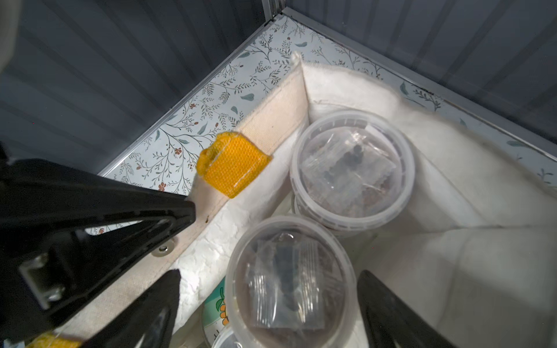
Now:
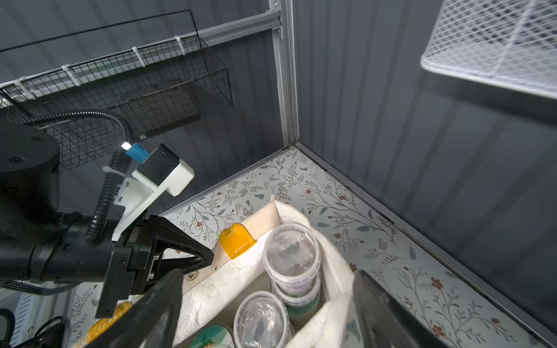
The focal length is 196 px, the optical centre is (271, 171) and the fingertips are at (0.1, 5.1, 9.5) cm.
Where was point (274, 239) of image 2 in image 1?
[306, 149]
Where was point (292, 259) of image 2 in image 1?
[354, 180]
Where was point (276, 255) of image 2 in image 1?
[320, 179]
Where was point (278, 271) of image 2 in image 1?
[333, 209]
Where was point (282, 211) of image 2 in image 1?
[317, 89]
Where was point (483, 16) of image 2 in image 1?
out of view
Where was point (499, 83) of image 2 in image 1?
out of view
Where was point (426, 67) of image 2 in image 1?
out of view
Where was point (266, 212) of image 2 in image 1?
[286, 94]
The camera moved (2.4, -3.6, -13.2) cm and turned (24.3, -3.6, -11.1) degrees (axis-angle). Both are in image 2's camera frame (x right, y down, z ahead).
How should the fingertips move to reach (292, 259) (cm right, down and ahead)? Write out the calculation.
Same point in image 1: (354, 180)
Lens distortion: small
With the camera's turn undone = (354, 180) rotated by (-24.3, 3.6, 11.1) degrees = (369, 293)
Disparity in x = 369 - 292 = 77 px
Pixels from centre = 369 - 271 = 98 px
Depth = (focal length × move right - pixels from centre × move ahead) / disparity = (196 × 2.4 - 98 × (-13.2)) / 77 = (470.4 - (-1293.6)) / 77 = 1764 / 77 = 22.9 cm
Right of the camera ≈ 2.5 cm
Down from the camera ≈ 9.6 cm
From the fingertips = (right, down, depth) - fingertips = (2.5, 9.6, 22.9) - (0.1, 5.1, 9.5) = (2.4, 4.5, 13.4) cm
Between the fingers? no
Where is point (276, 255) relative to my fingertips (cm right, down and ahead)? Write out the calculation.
Same point in image 1: (320, 179)
Lens distortion: small
With the camera's turn undone = (320, 179) rotated by (-24.3, 3.6, 11.1) degrees = (329, 283)
Disparity in x = 329 - 276 = 53 px
Pixels from centre = 329 - 271 = 58 px
Depth = (focal length × move right - pixels from centre × move ahead) / disparity = (196 × 2.4 - 58 × (-13.2)) / 53 = (470.4 - (-765.6)) / 53 = 1236 / 53 = 23.3 cm
Right of the camera ≈ 0.7 cm
Down from the camera ≈ 9.4 cm
From the fingertips = (right, down, depth) - fingertips = (0.7, 9.4, 23.3) - (0.1, 5.1, 9.5) = (0.6, 4.3, 13.8) cm
Between the fingers? no
